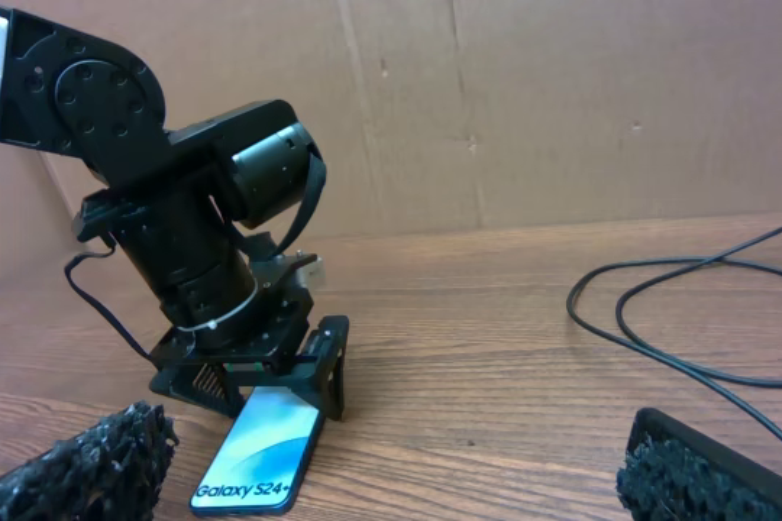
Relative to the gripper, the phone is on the left.
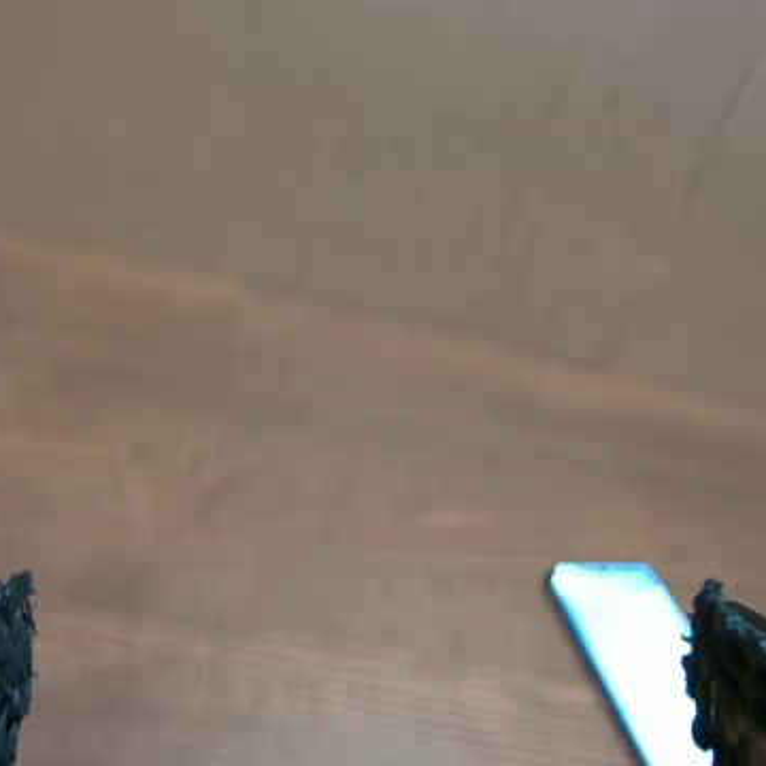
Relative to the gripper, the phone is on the right.
